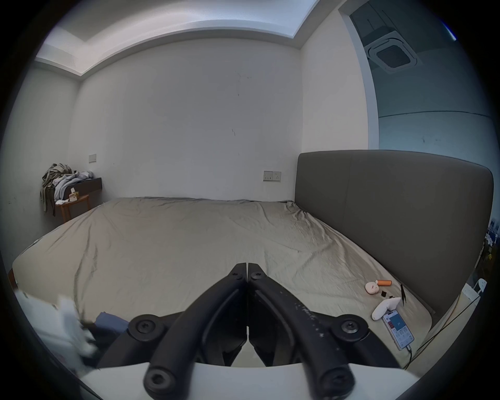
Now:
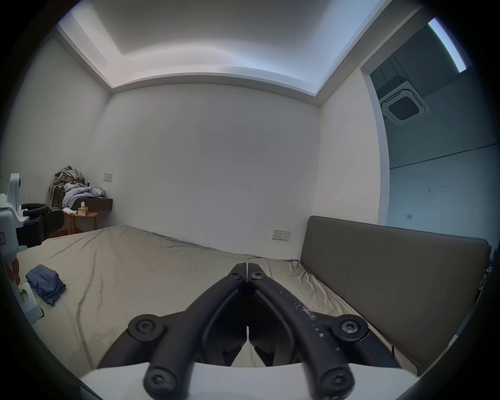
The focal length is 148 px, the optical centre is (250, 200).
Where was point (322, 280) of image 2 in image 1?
[317, 215]
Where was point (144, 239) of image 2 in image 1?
[136, 204]
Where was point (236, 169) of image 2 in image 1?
[217, 115]
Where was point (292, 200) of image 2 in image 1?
[279, 139]
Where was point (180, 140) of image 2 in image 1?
[156, 100]
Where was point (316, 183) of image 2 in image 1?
[302, 121]
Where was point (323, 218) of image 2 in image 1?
[313, 153]
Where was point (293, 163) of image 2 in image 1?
[276, 102]
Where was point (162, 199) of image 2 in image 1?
[148, 161]
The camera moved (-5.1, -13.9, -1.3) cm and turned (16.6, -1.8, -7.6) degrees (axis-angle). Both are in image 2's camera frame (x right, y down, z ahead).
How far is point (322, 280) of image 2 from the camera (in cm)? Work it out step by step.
Same point in image 1: (317, 215)
Lens distortion: too large to triangulate
Depth ≈ 93.2 cm
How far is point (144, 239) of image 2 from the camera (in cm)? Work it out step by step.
Same point in image 1: (136, 204)
Lens distortion: too large to triangulate
Depth ≈ 110.0 cm
